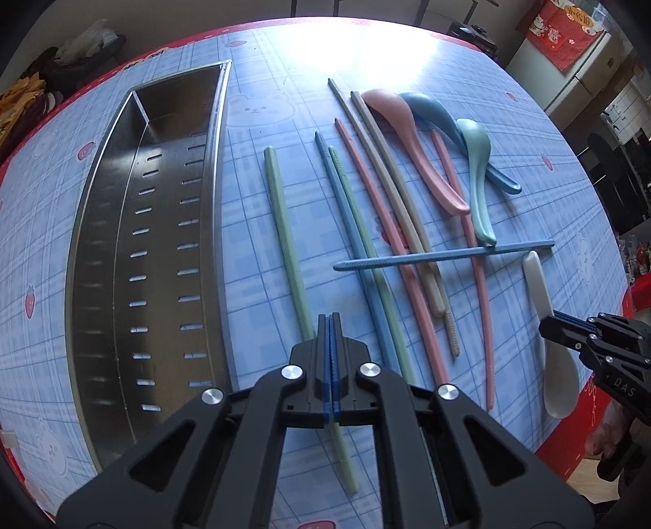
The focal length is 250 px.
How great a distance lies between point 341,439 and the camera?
112mm

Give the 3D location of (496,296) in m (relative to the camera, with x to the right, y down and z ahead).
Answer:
(0.123, 0.025, 0.150)

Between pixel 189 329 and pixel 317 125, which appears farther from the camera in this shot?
pixel 317 125

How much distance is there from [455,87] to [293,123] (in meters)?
0.237

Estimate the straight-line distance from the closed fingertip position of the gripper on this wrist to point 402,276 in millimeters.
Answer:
55

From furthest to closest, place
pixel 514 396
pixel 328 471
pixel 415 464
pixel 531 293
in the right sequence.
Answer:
pixel 531 293
pixel 514 396
pixel 328 471
pixel 415 464

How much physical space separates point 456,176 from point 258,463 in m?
0.209

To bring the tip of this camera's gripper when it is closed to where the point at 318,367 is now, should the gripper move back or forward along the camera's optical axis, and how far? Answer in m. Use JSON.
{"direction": "back", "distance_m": 0.047}

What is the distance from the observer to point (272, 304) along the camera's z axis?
0.430 ft

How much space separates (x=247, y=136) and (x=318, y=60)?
0.148m

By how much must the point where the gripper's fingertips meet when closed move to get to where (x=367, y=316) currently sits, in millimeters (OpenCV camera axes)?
(23, -4, 5)

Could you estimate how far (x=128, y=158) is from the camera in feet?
0.456

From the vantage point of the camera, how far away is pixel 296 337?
5.02 inches

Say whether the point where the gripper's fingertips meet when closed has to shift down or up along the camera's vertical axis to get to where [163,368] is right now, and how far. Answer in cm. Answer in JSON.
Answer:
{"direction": "down", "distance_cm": 2.6}

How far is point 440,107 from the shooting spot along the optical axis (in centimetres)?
17.9

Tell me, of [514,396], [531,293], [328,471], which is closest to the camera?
[328,471]

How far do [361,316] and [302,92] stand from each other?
0.632 ft

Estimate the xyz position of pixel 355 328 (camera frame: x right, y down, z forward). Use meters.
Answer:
(0.016, 0.036, 0.133)

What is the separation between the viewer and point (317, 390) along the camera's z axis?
0.244 ft

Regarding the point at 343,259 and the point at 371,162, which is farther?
the point at 371,162

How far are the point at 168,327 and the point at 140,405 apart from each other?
0.056 meters

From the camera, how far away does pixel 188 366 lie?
0.373 feet

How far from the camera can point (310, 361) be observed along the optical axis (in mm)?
87

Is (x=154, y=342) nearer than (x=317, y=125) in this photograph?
Yes

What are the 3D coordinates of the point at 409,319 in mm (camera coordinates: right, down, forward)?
(49, 33, 138)

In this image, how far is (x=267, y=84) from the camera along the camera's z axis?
18.8 centimetres

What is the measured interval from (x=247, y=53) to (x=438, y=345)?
340mm
